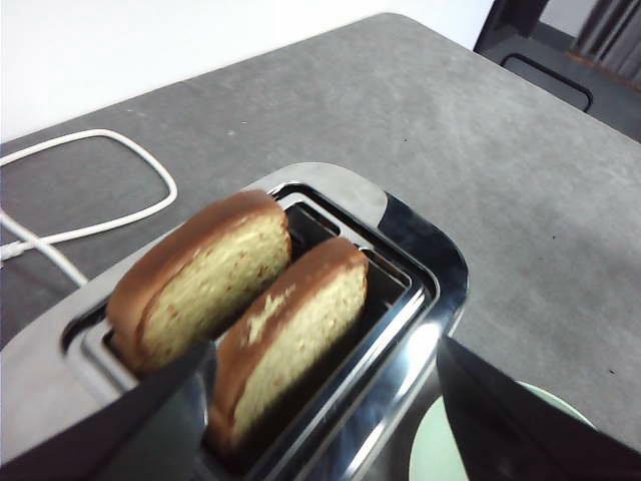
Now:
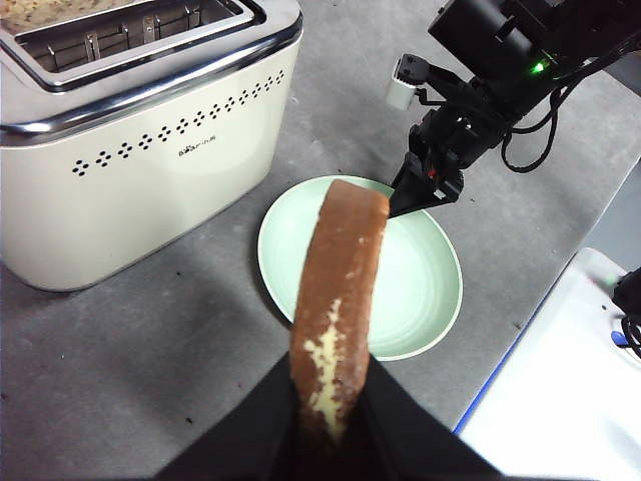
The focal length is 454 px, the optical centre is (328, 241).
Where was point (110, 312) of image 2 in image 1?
out of view
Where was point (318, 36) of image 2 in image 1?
[398, 182]
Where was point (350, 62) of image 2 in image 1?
[436, 208]
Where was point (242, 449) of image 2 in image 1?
on the gripper
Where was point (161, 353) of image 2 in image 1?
out of view
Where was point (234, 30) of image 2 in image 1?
[411, 320]
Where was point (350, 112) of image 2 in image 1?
hidden
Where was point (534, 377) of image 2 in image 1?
out of view
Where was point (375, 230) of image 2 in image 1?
moved
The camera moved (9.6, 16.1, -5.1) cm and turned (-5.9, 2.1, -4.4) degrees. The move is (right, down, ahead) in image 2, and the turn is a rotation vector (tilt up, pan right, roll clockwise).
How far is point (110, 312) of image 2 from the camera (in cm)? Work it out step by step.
In image 1: out of view, so can't triangulate
Depth: about 36.4 cm
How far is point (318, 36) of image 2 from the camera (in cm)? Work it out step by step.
In image 1: (398, 182)
Lens distortion: small
Without the rotation = (398, 182) rotated by (5.9, -2.1, 4.4) degrees = (388, 139)
Parallax in y = 139 - 36 = 103 px
Pixels from centre = 139 - 241 = -102 px
Depth = (focal length * move down - pixels from centre * move ahead) / parallax = (454 * 16.1 - (-102) * (-5.1)) / 103 = (7309.4 - 520.2) / 103 = 6789.2 / 103 = 65.9 cm
